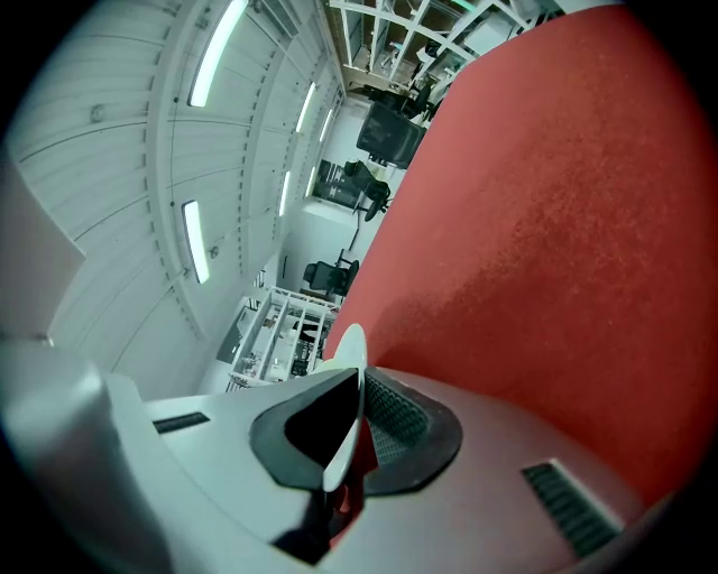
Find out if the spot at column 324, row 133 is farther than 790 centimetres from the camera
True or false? false
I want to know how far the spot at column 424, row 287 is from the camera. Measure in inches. roughly 4.8 inches
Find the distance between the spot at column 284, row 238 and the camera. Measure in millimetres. roughly 4500 millimetres
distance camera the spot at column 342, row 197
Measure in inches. roughly 176.4 inches
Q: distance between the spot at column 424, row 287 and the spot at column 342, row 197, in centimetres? roughly 507.7 centimetres
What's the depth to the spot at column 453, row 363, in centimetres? roughly 7.6 centimetres
